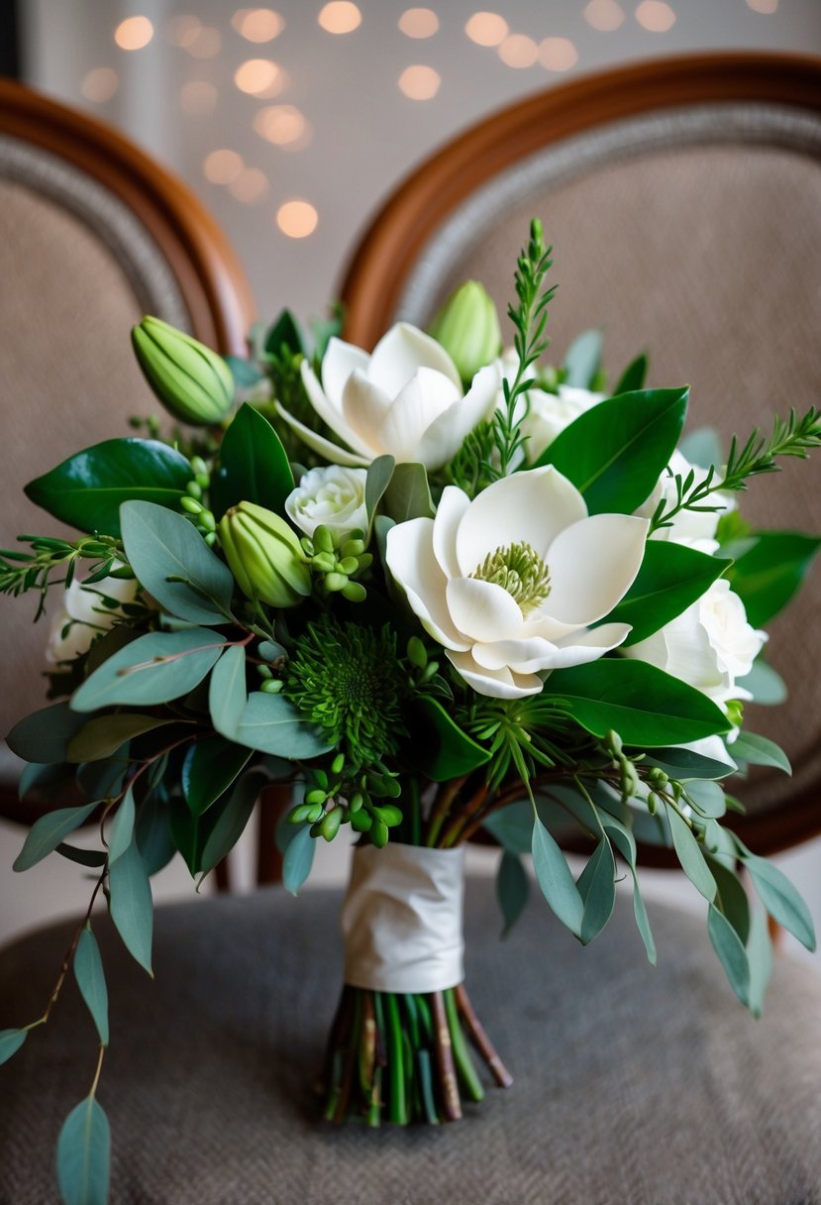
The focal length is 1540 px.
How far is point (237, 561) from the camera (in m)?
0.732
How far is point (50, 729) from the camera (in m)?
0.783
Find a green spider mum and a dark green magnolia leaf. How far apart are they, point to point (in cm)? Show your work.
Green spider mum: pixel (350, 687), depth ≈ 75.0 cm
Dark green magnolia leaf: pixel (633, 702), depth ≈ 74.8 cm
Offset across the image ≈ 13.9 cm
Depth offset = 75.0 − 74.8 = 0.2 cm
Distance = √(offset across the image² + depth offset²) = √(13.9² + 0.2²) = 13.9 cm
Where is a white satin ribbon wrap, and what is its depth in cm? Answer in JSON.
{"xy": [405, 919], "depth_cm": 85.6}
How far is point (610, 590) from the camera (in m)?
0.757
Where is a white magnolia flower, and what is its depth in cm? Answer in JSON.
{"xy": [517, 579], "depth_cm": 75.6}
